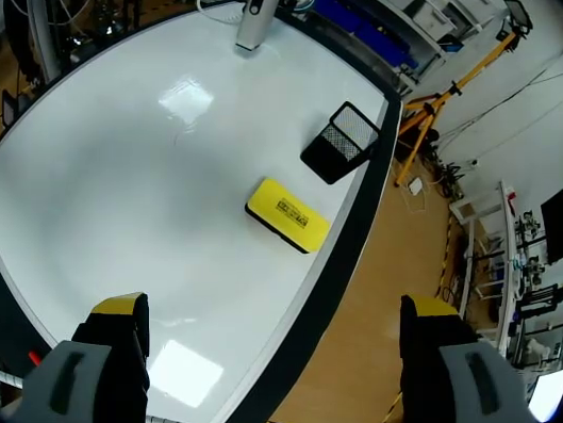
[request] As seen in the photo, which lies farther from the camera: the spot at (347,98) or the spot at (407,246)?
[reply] The spot at (407,246)
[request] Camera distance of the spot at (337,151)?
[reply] About 12.0 inches
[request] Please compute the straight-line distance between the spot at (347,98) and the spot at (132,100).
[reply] About 17.8 inches
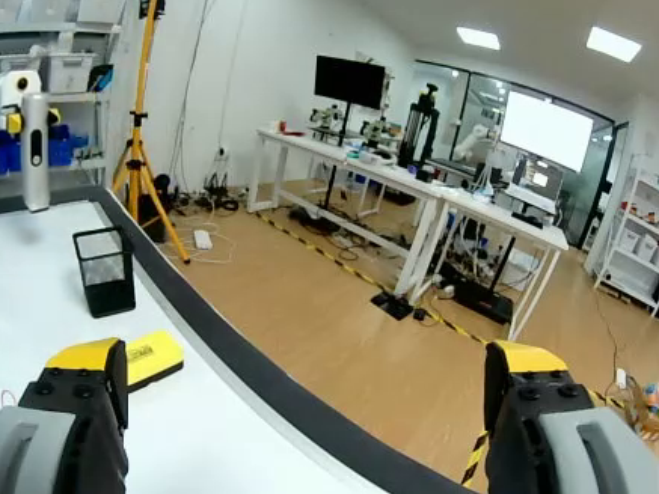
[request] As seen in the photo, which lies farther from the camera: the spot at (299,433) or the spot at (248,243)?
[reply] The spot at (248,243)
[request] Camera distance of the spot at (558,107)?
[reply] About 56.7 inches
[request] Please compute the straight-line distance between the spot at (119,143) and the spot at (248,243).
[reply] About 50.0 inches
